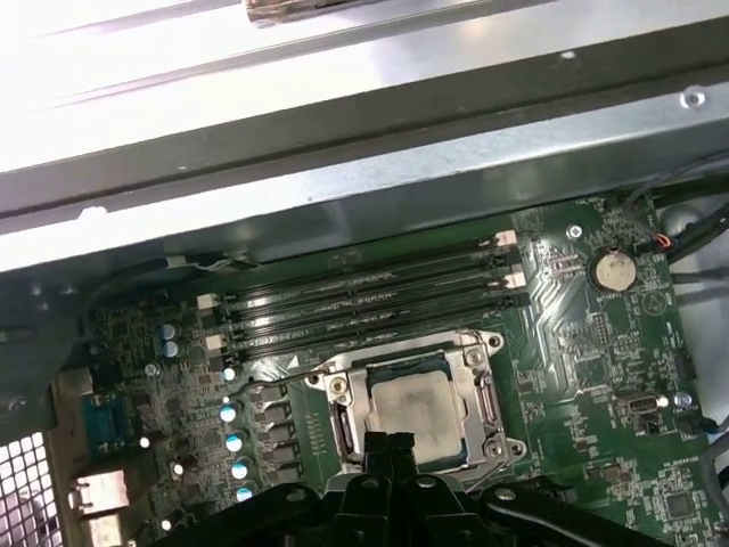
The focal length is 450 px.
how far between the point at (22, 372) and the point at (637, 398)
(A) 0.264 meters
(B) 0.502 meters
(A) 0.264 meters

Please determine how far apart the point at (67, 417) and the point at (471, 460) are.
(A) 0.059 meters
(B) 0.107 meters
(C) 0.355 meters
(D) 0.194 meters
(D) 0.194 meters

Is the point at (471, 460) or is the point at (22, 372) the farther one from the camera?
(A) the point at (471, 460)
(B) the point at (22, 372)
(A) the point at (471, 460)

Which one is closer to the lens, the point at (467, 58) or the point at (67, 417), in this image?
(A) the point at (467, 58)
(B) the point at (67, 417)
(B) the point at (67, 417)

